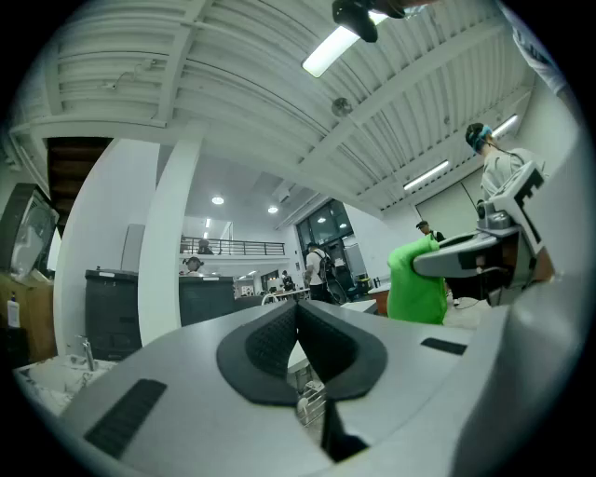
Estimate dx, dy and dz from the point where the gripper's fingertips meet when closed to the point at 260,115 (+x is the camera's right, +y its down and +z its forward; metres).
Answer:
(-0.368, -1.266, 1.042)

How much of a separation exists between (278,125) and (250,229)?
19.213 ft

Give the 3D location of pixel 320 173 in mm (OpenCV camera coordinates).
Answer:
(402, -967, 2127)

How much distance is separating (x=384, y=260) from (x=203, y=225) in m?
7.034

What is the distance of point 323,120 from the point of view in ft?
4.336

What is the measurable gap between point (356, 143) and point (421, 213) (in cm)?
332.8

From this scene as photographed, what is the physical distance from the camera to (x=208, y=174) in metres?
4.000

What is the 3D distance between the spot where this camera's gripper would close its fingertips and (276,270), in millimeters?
7273

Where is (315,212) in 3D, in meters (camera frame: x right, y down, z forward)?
(0.911, -0.988, 6.463)

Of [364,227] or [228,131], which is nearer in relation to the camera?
[228,131]

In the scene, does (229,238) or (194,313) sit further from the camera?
(229,238)

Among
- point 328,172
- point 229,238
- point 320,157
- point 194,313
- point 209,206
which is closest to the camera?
point 194,313

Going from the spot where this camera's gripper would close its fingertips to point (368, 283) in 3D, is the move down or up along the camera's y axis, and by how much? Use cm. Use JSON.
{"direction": "down", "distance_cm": 155.7}

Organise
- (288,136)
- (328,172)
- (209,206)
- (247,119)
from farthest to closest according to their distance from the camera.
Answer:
(209,206) > (328,172) > (288,136) > (247,119)

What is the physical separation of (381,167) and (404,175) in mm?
817

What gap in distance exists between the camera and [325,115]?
50.12 inches

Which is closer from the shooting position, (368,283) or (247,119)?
(247,119)

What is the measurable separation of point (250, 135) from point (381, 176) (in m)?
2.511

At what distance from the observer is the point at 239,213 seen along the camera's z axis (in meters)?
6.319

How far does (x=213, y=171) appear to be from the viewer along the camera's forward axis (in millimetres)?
3988

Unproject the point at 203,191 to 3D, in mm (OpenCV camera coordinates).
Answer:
(-3409, -1573, 4530)

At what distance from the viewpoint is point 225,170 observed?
4070mm

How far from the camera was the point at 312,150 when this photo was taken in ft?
5.617

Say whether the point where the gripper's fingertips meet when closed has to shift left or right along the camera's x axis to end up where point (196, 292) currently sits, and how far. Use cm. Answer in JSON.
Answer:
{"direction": "left", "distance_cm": 70.5}

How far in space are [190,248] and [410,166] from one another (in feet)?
23.819

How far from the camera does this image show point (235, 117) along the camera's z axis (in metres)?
1.110

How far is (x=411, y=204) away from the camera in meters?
3.456
